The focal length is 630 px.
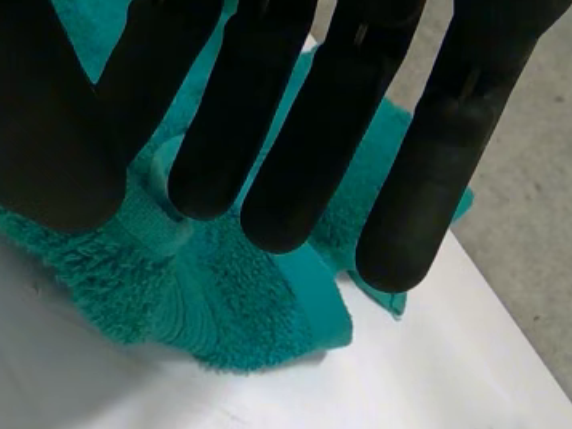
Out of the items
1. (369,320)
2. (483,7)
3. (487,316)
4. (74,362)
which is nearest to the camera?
(483,7)

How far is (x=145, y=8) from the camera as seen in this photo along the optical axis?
13.1 centimetres

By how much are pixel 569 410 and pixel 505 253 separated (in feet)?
0.488

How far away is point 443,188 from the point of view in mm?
124

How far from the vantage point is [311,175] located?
0.132 meters

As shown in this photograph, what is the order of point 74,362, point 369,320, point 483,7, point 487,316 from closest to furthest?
point 483,7
point 74,362
point 369,320
point 487,316

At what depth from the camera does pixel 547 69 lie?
0.589 m

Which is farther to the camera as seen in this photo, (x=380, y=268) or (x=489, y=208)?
(x=489, y=208)

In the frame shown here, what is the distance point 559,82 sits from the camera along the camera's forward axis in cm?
58.5

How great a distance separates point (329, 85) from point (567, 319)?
54.2 centimetres

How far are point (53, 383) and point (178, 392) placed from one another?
0.156 feet

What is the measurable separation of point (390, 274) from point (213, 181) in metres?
0.041

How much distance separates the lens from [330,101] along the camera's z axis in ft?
0.433

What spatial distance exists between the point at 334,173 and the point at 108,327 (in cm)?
8.7

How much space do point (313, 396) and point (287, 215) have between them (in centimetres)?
14.8

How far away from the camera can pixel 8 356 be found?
0.153 meters

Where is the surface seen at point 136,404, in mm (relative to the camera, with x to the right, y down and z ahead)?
(-44, 56, 179)

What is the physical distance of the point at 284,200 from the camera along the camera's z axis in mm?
131

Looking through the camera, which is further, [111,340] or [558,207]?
[558,207]

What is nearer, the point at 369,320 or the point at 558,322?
the point at 369,320

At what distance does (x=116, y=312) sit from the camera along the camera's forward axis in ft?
0.583

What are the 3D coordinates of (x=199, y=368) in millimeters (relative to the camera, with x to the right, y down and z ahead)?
(-29, 53, 211)

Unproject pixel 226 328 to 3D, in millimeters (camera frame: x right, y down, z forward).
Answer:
(-21, 41, 224)
